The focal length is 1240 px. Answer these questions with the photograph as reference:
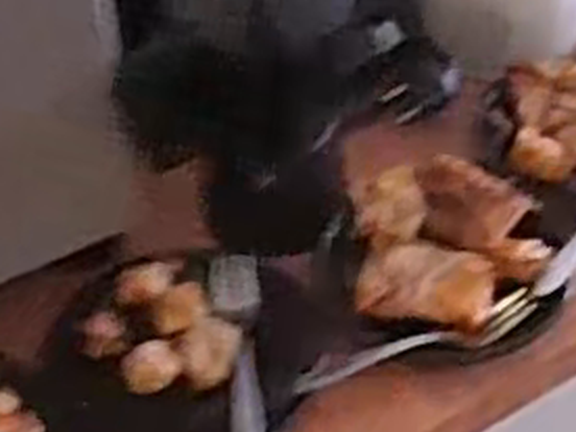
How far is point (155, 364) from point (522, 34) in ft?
1.093

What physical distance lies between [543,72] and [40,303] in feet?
1.120

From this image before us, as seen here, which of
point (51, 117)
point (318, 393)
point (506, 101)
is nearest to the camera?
point (318, 393)

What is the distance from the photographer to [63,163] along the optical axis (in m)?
0.708

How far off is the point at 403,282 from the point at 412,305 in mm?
15

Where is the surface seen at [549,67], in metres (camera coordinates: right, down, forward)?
(0.168, -0.095, 0.785)

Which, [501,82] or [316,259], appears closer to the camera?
[316,259]

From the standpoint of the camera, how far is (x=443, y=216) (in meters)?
0.704

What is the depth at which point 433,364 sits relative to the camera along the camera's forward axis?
65.0 cm

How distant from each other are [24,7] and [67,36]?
28 mm

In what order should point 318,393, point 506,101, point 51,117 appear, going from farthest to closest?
point 506,101 → point 51,117 → point 318,393

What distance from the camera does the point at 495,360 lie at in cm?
66.2

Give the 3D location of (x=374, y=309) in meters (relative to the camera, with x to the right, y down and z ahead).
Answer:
(0.046, 0.049, 0.651)

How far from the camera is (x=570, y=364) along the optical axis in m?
0.674

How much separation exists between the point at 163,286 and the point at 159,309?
0.016 metres

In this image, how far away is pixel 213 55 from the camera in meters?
0.677

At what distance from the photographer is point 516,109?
76.3cm

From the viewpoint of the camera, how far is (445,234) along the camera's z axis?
69.6 cm

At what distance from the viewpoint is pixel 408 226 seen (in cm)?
69.7

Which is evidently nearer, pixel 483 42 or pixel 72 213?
pixel 72 213

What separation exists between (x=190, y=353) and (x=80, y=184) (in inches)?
4.93

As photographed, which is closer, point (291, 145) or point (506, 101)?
point (291, 145)

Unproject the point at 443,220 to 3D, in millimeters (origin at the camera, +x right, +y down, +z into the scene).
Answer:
(89, 2, 703)
